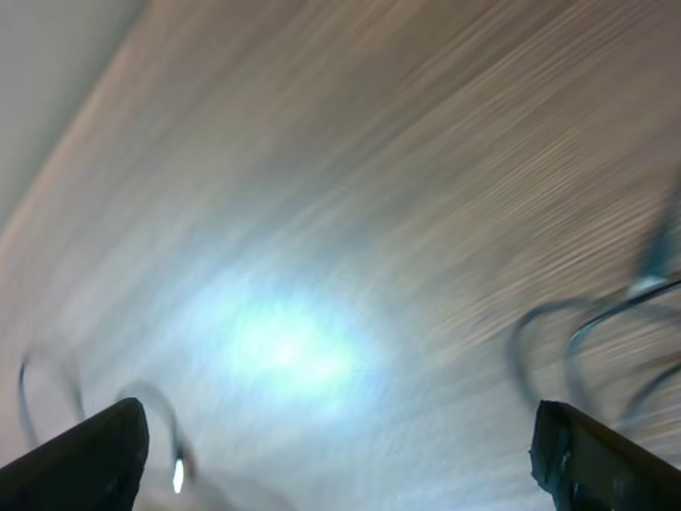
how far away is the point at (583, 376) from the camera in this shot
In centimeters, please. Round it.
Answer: 27 cm.
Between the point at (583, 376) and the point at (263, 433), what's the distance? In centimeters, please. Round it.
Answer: 26 cm.
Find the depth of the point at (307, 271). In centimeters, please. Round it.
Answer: 35 cm.
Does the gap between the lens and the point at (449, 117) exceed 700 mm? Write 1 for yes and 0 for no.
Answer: 0
